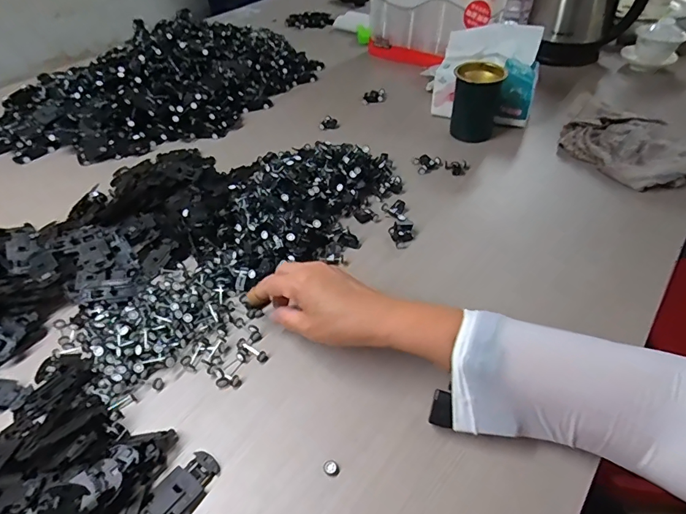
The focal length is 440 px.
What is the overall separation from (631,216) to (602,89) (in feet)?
1.187

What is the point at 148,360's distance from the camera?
42.1 cm

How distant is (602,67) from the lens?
85.0 cm

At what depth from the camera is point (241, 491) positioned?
1.125 ft

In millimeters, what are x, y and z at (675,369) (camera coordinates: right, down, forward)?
(228, 77, 287)

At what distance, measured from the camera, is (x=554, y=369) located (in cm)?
31.3

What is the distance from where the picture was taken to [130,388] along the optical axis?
1.355 ft

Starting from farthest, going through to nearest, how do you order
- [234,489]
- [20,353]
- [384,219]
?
[384,219] → [20,353] → [234,489]

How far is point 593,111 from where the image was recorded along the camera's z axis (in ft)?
2.164

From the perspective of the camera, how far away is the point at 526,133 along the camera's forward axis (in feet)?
2.343

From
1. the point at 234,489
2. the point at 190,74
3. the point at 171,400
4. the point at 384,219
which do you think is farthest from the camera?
the point at 190,74

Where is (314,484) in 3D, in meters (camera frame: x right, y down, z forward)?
(-0.023, 0.181, 0.341)

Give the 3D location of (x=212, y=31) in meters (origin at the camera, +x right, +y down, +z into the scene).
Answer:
(-0.269, -0.465, 0.927)

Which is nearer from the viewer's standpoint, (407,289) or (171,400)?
(171,400)

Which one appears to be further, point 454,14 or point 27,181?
point 454,14

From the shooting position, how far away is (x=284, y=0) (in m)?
1.320

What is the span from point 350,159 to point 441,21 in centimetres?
46.4

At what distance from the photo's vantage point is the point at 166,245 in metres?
0.537

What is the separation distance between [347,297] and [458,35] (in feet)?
1.791

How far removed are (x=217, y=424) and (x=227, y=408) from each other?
0.016 meters

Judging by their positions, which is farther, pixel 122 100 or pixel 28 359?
pixel 122 100

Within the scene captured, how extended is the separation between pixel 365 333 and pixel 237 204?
28.0 cm

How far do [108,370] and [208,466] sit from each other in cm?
14.0
